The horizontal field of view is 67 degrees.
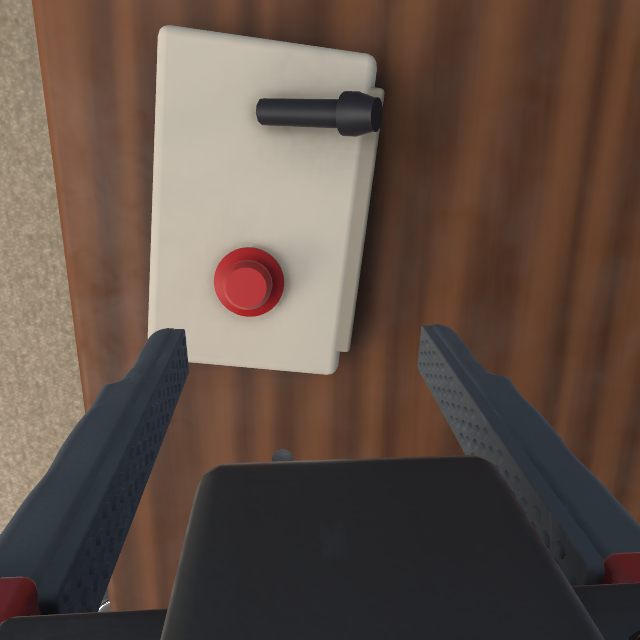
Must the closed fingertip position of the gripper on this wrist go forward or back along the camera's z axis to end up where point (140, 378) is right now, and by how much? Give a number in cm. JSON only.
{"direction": "back", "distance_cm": 4.0}

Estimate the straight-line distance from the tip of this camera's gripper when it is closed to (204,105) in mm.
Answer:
211

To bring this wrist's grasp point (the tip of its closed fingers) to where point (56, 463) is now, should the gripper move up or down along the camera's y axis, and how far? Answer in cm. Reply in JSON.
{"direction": "down", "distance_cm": 1.9}

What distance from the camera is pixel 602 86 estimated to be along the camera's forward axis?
0.356 metres

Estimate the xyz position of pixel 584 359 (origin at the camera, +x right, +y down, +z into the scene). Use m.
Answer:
(0.225, 0.034, 0.407)

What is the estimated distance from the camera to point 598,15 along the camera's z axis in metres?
0.345

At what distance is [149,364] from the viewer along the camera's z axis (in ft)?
0.447

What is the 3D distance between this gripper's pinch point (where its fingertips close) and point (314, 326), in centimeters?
17.4

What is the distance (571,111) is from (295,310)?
0.256 m

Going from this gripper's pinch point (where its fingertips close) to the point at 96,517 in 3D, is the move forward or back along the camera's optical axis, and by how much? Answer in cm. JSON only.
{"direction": "back", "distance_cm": 8.3}

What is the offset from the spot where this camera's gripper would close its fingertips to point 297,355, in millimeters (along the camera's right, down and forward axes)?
(-11, 16, 178)

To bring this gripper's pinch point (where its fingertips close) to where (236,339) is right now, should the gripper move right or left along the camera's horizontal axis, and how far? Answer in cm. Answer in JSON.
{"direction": "left", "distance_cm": 5.4}

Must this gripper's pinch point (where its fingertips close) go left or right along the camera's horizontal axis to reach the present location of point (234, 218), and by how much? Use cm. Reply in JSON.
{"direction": "left", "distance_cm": 5.2}

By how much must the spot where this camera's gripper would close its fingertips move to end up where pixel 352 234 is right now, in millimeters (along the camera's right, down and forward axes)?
(28, -69, 161)

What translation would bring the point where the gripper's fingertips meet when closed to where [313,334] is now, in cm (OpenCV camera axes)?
(0.1, 0.0, 17.5)

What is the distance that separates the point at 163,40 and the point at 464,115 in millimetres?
214

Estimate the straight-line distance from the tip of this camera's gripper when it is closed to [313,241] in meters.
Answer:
0.172

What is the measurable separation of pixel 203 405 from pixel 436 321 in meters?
0.205

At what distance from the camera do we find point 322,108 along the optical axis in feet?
0.906

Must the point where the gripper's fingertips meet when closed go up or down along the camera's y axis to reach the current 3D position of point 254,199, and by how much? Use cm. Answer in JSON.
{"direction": "up", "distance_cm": 9.0}
